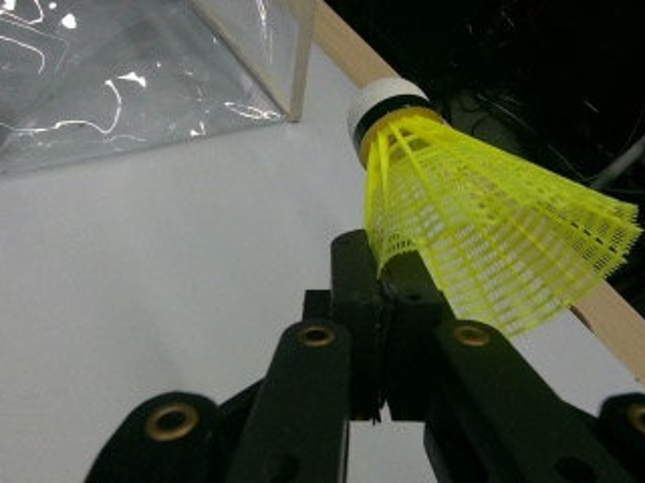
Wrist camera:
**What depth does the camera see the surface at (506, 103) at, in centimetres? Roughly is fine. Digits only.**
184

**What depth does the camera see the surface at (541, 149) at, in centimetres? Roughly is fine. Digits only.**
165

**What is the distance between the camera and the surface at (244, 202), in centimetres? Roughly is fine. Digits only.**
31

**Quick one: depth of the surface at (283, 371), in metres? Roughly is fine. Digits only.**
0.06

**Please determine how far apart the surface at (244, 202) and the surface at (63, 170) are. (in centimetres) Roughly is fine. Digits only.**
12

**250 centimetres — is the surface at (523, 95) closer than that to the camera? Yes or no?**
Yes

